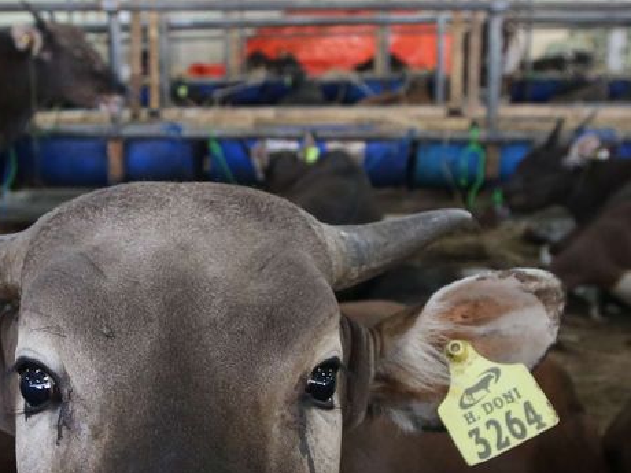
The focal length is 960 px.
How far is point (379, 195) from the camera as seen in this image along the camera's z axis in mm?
10242

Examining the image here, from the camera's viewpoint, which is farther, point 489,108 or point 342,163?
point 489,108

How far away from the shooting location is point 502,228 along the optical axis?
10336 millimetres

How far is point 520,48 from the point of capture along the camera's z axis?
21.8 m

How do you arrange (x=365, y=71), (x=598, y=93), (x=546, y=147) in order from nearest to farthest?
(x=546, y=147)
(x=598, y=93)
(x=365, y=71)

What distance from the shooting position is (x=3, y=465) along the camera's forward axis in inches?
105

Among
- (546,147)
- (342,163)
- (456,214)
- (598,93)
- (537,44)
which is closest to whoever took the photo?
(456,214)

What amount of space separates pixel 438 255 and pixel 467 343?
6491mm

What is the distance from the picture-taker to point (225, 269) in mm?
1851

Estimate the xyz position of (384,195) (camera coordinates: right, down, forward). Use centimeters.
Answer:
(71, -41, 1036)

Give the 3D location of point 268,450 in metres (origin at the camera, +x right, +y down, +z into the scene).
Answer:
(-0.09, 0.38, 1.69)

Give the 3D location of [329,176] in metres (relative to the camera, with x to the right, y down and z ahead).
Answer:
(0.10, -0.47, 7.84)

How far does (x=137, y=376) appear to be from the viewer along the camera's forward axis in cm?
167

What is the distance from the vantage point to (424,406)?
7.64 feet

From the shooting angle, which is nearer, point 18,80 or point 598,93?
point 18,80

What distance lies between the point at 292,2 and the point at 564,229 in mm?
3533

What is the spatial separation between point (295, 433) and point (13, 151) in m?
8.19

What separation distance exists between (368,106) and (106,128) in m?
5.04

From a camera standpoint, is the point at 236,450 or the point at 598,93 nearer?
the point at 236,450

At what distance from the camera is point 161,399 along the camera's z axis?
162cm

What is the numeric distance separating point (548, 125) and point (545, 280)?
29.7 ft

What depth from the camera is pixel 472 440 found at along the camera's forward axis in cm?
222

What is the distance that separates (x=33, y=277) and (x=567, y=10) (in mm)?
8989
